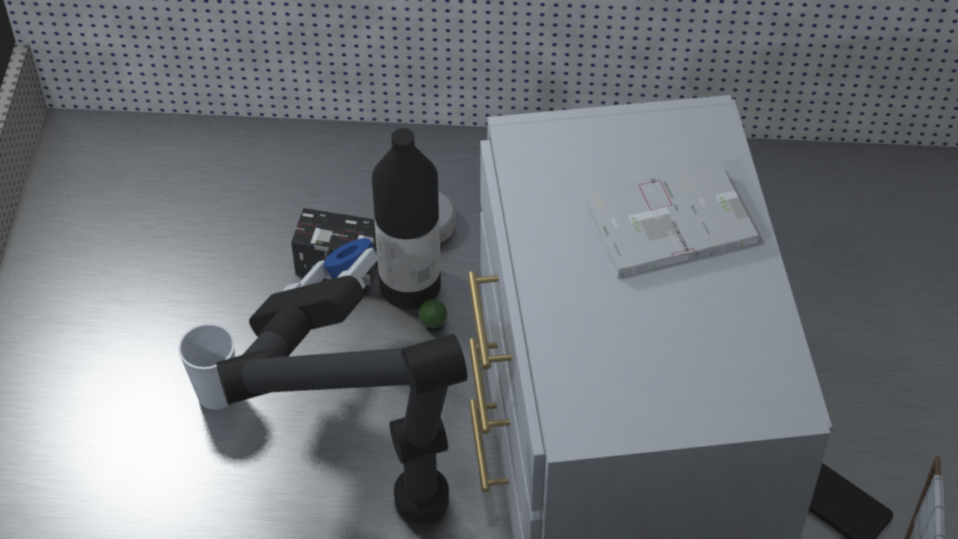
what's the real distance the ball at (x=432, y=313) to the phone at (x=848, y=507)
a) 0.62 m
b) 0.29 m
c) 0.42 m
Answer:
a) 0.62 m
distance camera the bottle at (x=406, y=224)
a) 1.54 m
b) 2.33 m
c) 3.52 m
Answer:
b) 2.33 m
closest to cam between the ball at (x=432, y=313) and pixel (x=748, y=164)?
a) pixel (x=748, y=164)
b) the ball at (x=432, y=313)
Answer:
a) pixel (x=748, y=164)
